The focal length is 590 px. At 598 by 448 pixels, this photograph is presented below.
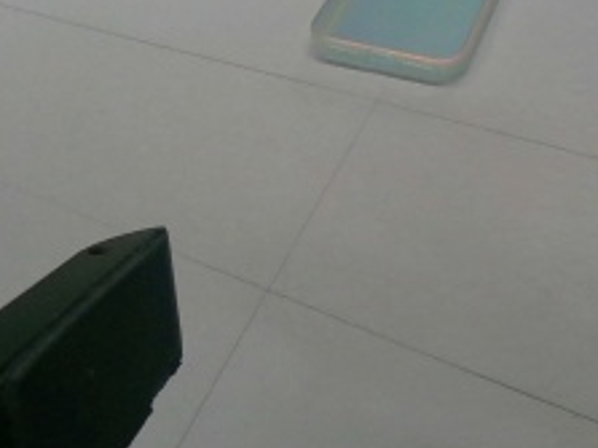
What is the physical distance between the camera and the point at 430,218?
21.3cm

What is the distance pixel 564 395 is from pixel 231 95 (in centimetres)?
18.8

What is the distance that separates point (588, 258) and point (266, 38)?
0.180 m

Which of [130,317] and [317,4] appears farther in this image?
[317,4]

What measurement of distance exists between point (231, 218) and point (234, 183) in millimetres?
16

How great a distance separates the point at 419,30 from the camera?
0.260 metres

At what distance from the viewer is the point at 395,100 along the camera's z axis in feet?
0.803

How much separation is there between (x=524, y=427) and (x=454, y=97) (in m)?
0.134

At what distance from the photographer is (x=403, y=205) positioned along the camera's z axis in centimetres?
21.9

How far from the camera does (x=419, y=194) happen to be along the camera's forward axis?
8.62 inches

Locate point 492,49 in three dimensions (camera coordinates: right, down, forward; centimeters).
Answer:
(8.4, -7.6, 24.3)

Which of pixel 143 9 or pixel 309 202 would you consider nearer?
pixel 309 202

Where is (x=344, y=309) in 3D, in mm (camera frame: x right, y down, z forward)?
(17, 30, 205)

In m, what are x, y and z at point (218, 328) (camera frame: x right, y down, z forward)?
(-0.027, 0.037, 0.217)

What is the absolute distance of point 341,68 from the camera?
0.262 meters

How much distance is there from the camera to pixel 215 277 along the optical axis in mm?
228

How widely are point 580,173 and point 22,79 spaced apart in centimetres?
27.1

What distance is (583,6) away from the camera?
0.789ft

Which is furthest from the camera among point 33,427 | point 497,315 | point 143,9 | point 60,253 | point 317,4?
point 143,9

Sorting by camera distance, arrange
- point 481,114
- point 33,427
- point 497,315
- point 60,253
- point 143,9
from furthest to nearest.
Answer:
point 143,9, point 60,253, point 481,114, point 497,315, point 33,427

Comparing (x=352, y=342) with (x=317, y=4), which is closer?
(x=352, y=342)

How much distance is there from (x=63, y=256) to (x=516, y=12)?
8.62 inches

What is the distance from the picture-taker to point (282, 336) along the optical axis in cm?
20.8
